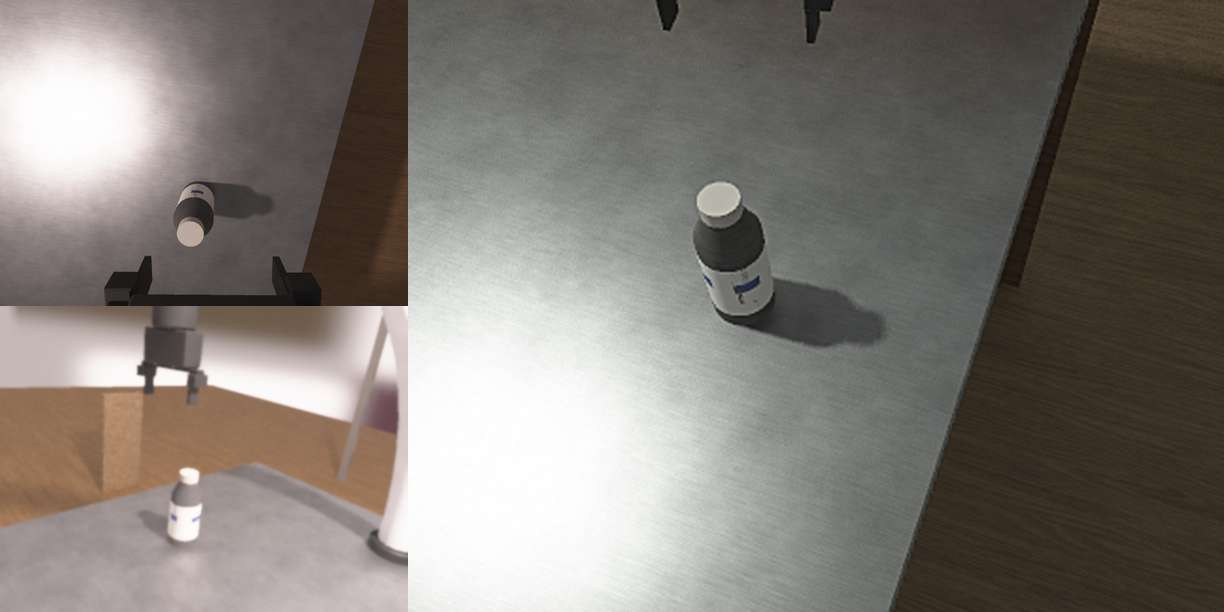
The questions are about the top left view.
Question: Which has the larger distance to the camera, the bottle at [194, 213] or pixel [165, 107]?
Answer: pixel [165, 107]

Question: Which has the larger distance to the camera, pixel [91, 206] or pixel [329, 267]?
Answer: pixel [329, 267]

Question: Which has the larger distance to the camera, pixel [118, 239] or pixel [240, 30]?
Answer: pixel [118, 239]

Question: From this vantage point, how far off is pixel [138, 67], in centimetres? A rough figure will do. Digits only.
Answer: 40

